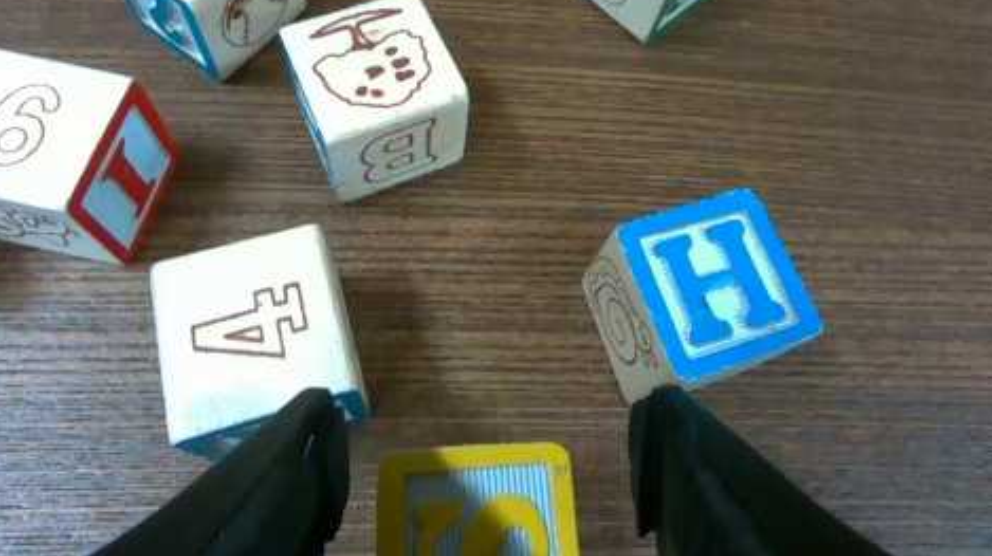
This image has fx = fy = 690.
Sweeping your eyes across the image from left to right, which do you reach first, the brown drawing @ (373, 75) or the blue-marked cube @ (692, 284)?
the brown drawing
If a push sent the blue-marked cube @ (692, 284) sliding toward the brown drawing @ (373, 75), which direction would it head from the camera's viewpoint, right or left?
left
If you index the photo as a matrix with rows counted from the top, does the brown drawing @ (373, 75) sit in a later row than the blue-marked cube @ (692, 284)?
no
